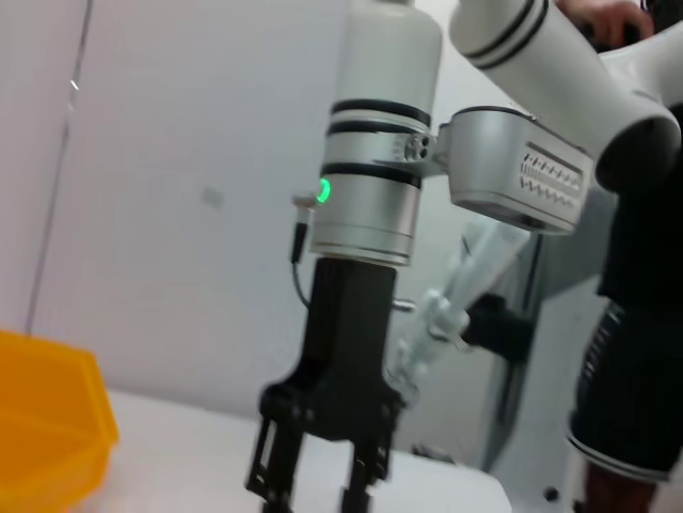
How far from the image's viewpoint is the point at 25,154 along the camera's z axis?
76.6 centimetres

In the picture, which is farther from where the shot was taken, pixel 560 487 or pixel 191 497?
pixel 560 487

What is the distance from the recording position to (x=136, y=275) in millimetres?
833

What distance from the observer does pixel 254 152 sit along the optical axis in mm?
830

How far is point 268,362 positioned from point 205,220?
0.651ft

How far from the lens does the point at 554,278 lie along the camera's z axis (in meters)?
1.987

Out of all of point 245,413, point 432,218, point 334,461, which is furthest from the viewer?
point 432,218

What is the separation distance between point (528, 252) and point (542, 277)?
95mm

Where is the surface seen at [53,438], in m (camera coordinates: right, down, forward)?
(-0.208, 0.133, 0.487)

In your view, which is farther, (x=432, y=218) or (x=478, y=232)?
(x=432, y=218)

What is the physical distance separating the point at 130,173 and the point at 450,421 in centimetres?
191.7

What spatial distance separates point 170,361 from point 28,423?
336mm

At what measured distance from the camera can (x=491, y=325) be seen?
1.984 meters

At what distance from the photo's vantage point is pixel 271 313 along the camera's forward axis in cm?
82.7

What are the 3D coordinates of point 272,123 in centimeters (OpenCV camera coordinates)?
(-7.9, -17.3, 82.9)

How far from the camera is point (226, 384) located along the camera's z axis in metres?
0.825

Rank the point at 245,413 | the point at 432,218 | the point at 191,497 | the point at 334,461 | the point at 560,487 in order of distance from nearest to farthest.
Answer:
1. the point at 191,497
2. the point at 334,461
3. the point at 245,413
4. the point at 560,487
5. the point at 432,218

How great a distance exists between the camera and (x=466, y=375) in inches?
97.72

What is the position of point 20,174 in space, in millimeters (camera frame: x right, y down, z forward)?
(-365, -98, 764)

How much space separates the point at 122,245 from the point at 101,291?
64mm

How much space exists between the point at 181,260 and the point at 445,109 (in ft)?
6.190

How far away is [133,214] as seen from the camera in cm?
83.5
